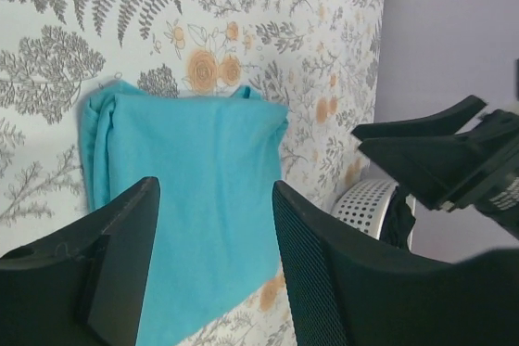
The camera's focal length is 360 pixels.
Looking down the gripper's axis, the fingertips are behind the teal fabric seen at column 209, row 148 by 118 mm.
